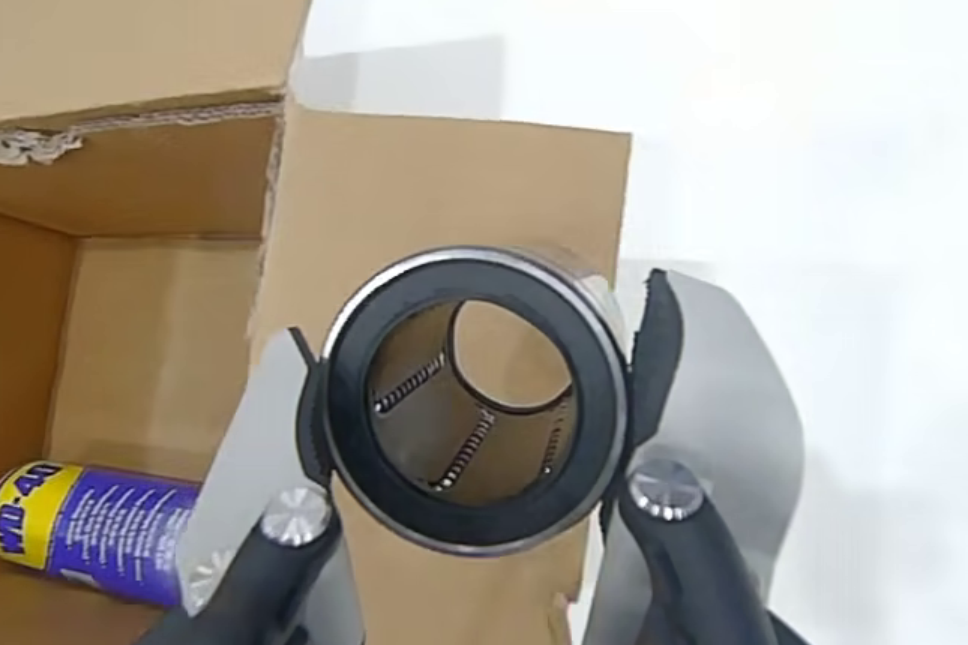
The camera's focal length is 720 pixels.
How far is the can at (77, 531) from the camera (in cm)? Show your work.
Physical size ≈ 6.1 cm
Edge pixels: (69, 580), (89, 468)
Apparent size = √((89 - 69)² + (580 - 468)²) = 114 px
Distance = focal length · physical size / apparent size = 720 · 6.1 / 114 = 38.5 cm
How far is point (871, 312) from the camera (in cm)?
31.8
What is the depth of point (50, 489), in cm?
40.2
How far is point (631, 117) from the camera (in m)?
0.37
